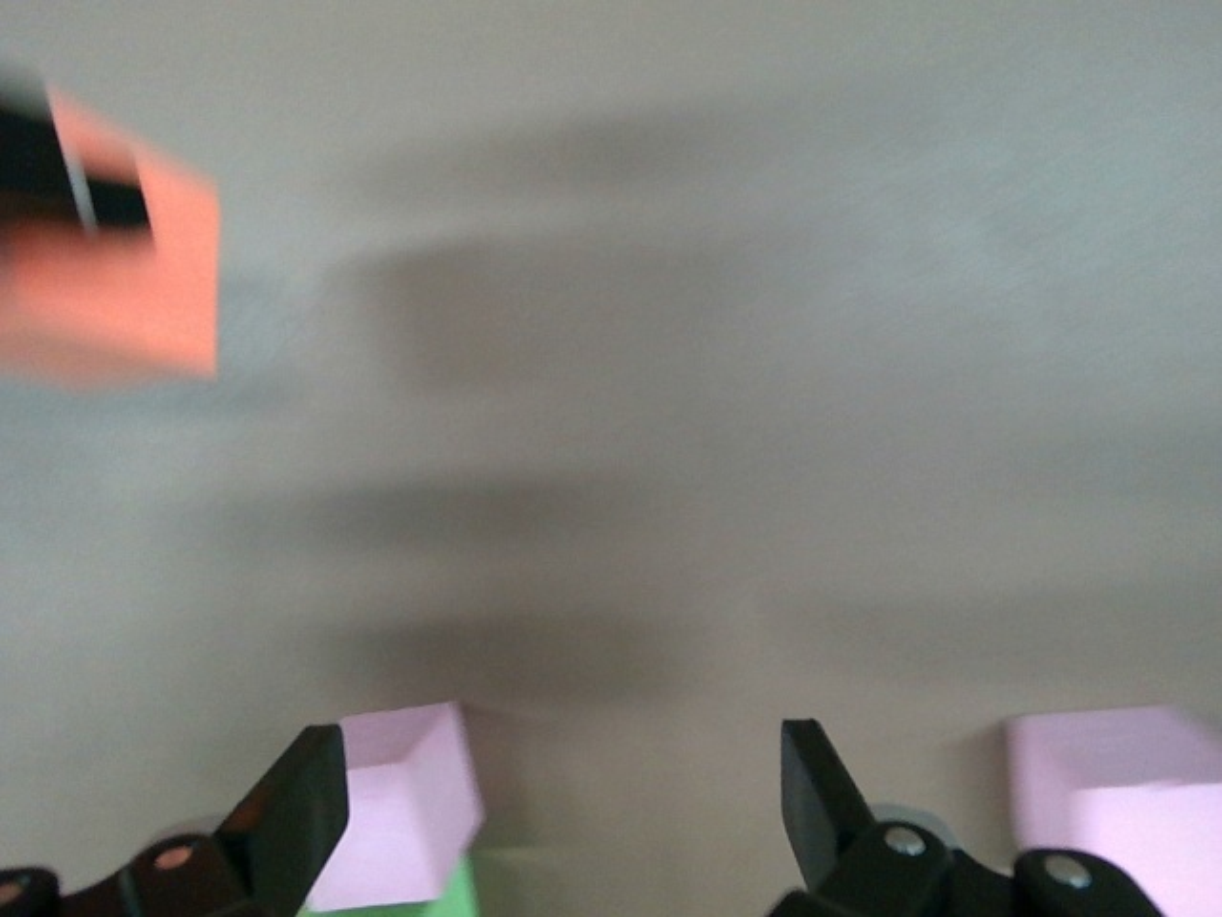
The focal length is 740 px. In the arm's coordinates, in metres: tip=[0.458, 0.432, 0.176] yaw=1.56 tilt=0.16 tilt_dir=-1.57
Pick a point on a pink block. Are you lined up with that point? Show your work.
Pink block: at (413, 793)
Going straight down, the gripper lands at: (648, 546)
Gap right in the image: about -0.091 m
Gap up in the image: about -0.091 m
Image right, in the arm's axes = (cos(yaw), sin(yaw)) = (cos(1.56), sin(1.56)) = (0.011, 1.000)
Image up, in the arm's axes = (-sin(yaw), cos(yaw)) = (-1.000, 0.011)
Move = gap right * image right + gap up * image up = -0.091 * (0.011, 1.000) + (-0.091) * (-1.000, 0.011) = (0.090, -0.092) m
Target = tip + move = (0.458, 0.432) + (0.090, -0.092) = (0.548, 0.340) m
Distance to move = sqrt(0.090^2 + (-0.092)^2) = 0.129 m
Lined up (within 0.02 m)? 0.129 >= 0.02, so no
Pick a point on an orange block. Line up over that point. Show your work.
Orange block: at (107, 306)
Going straight down, the gripper lands at: (648, 546)
Gap right in the image: about -0.140 m
Gap up in the image: about 0.100 m
Image right, in the arm's axes = (cos(yaw), sin(yaw)) = (cos(1.56), sin(1.56)) = (0.011, 1.000)
Image up, in the arm's axes = (-sin(yaw), cos(yaw)) = (-1.000, 0.011)
Move = gap right * image right + gap up * image up = -0.140 * (0.011, 1.000) + 0.100 * (-1.000, 0.011) = (-0.102, -0.139) m
Target = tip + move = (0.458, 0.432) + (-0.102, -0.139) = (0.356, 0.293) m
Distance to move = sqrt((-0.102)^2 + (-0.139)^2) = 0.172 m
Lined up before moving (within 0.02 m)? 0.172 >= 0.02, so no
